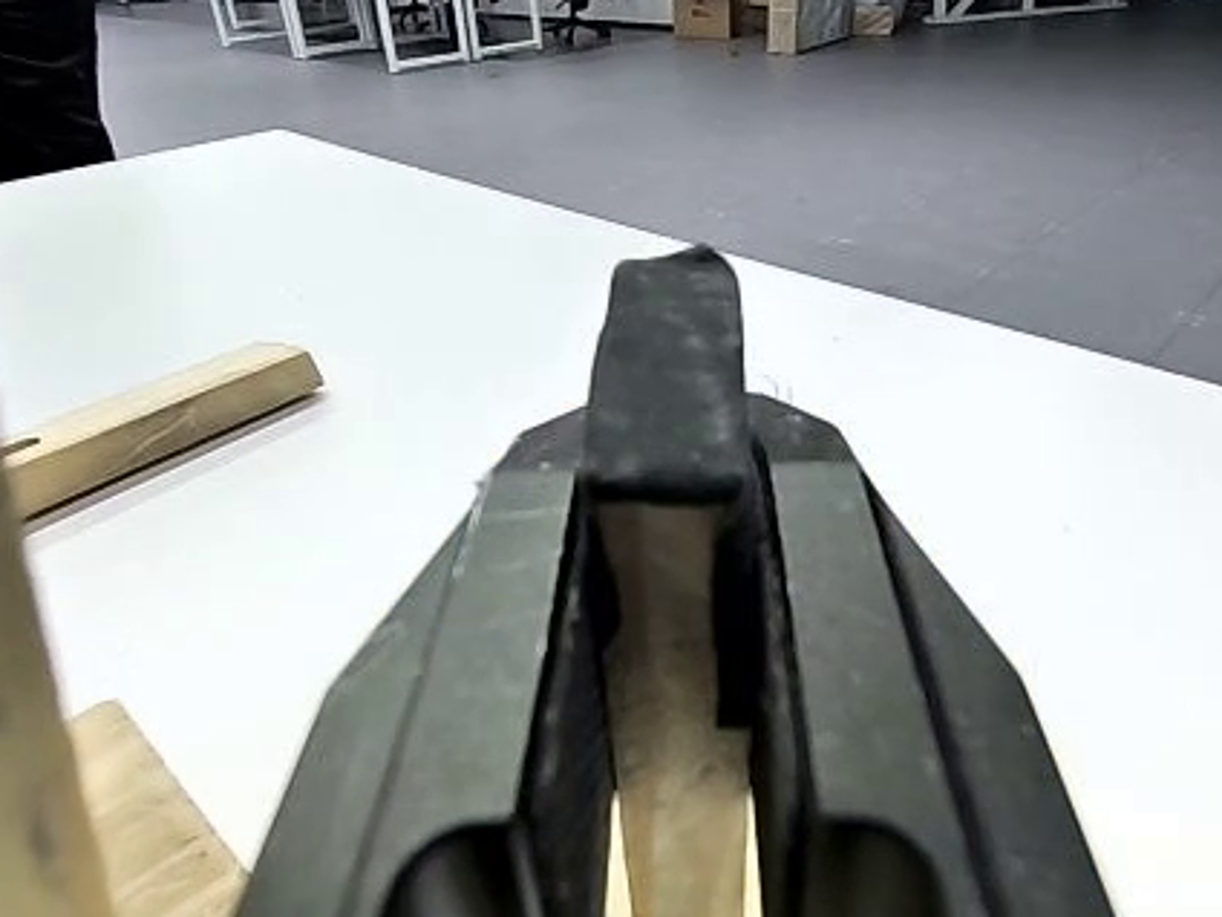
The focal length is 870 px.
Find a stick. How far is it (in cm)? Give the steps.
Pixel: (116, 436)
Opposite edges: (144, 387), (173, 453)
Apparent size = sqrt((173 - 144)^2 + (453 - 387)^2) = 72 px
Actual size ≈ 2.9 cm
Depth = focal length * actual size / apparent size = 870 * 2.9 / 72 = 35.0 cm
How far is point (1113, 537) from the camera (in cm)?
27.8
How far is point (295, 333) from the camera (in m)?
0.455
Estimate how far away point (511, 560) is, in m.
0.069
